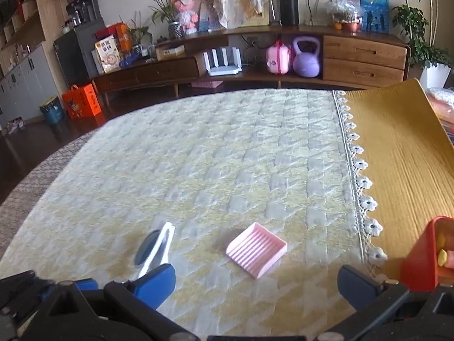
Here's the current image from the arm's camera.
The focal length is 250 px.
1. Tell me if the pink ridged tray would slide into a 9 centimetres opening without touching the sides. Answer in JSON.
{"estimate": true}
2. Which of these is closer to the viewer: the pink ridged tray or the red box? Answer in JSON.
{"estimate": "red box"}
